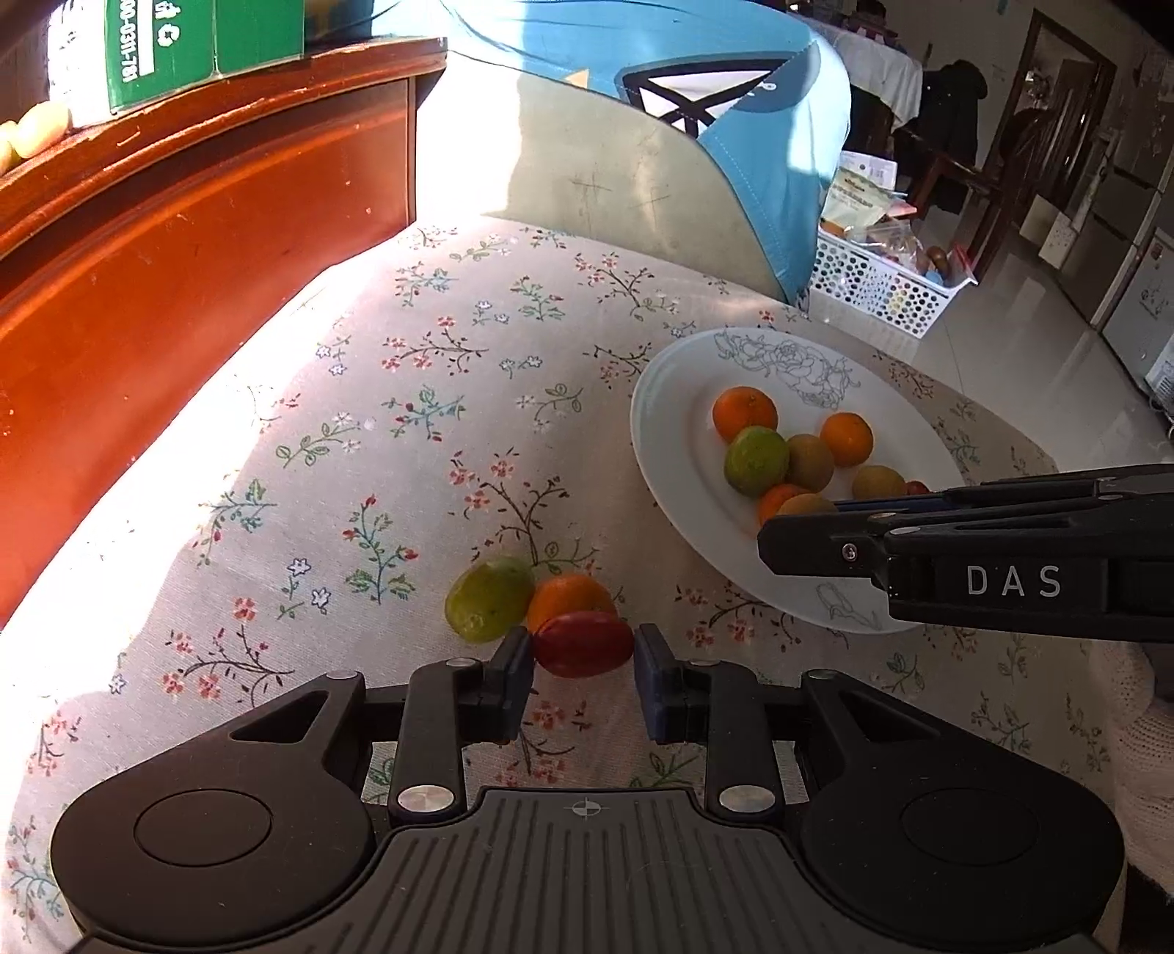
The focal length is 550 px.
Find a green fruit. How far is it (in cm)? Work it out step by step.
Position in the image: (486, 601)
Edge pixels: (452, 627), (531, 568)
Apparent size = √((531 - 452)² + (627 - 568)²) = 99 px
Actual size ≈ 3.5 cm
Depth = focal length × actual size / apparent size = 550 × 3.5 / 99 = 19.4 cm
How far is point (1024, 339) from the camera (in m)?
1.364
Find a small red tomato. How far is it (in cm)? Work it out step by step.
Position in the image: (580, 643)
Edge pixels: (577, 611), (590, 676)
Apparent size = √((590 - 577)² + (676 - 611)²) = 66 px
Actual size ≈ 1.8 cm
Depth = focal length × actual size / apparent size = 550 × 1.8 / 66 = 15.0 cm
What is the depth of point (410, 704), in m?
0.086
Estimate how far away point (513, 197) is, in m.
0.380
